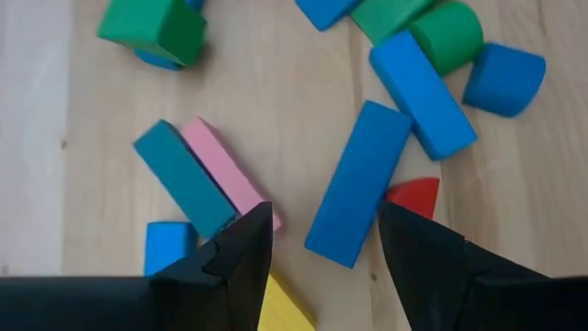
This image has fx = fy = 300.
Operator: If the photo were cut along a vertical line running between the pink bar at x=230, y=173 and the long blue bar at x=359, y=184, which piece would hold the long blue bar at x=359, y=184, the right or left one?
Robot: Right
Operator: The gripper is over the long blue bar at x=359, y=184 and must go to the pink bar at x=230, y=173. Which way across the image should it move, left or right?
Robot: Left
